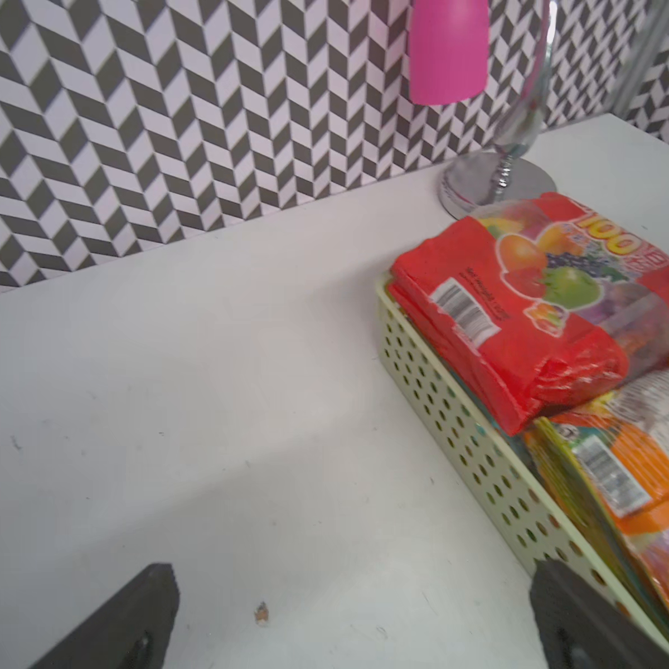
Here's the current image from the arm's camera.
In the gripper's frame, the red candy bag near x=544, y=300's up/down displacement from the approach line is eight millimetres up.
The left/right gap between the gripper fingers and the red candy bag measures one hundred thirty-seven millimetres right.
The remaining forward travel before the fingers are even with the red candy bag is one hundred seventy millimetres.
